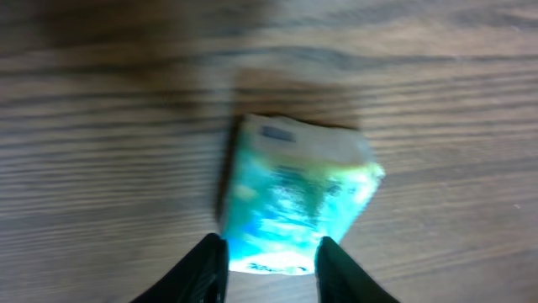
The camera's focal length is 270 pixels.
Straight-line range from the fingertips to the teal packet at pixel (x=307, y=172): 3.0 cm.
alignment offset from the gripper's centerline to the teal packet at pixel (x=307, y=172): Right by 1.4 cm and up by 2.3 cm.
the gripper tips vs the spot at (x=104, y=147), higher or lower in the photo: Lower.
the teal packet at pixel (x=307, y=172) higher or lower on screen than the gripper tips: Higher.
